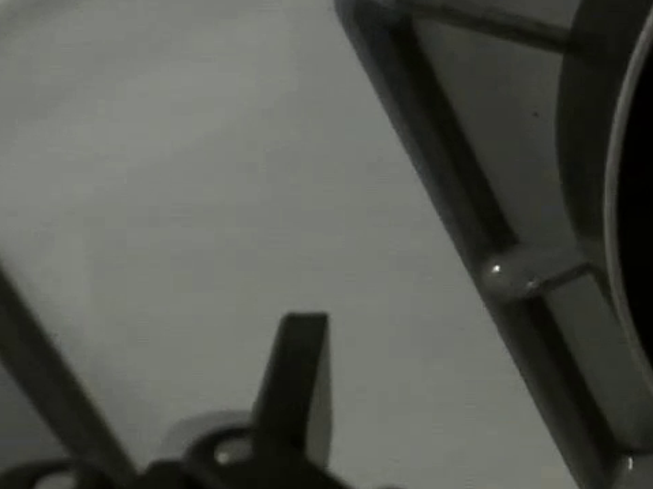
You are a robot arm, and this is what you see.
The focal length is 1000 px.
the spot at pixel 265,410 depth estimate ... 13.0 cm
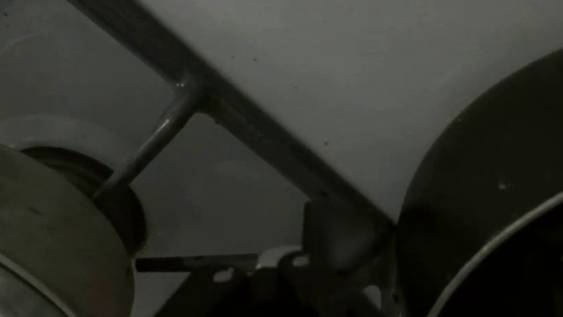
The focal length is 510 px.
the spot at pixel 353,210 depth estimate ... 23.5 cm
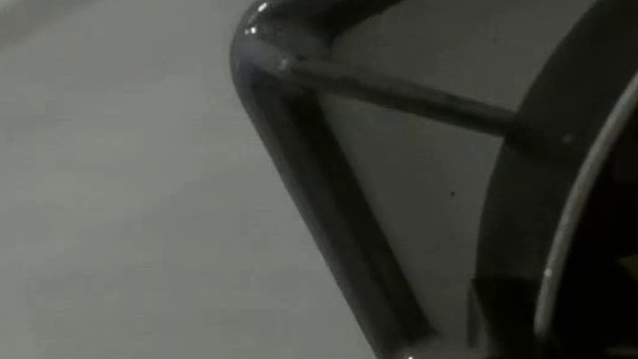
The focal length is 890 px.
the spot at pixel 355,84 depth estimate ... 23.4 cm
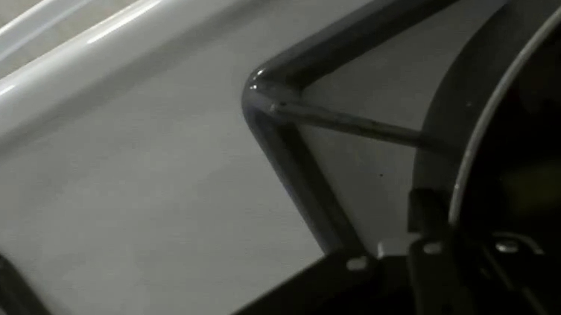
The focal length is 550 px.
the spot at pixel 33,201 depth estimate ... 28.1 cm
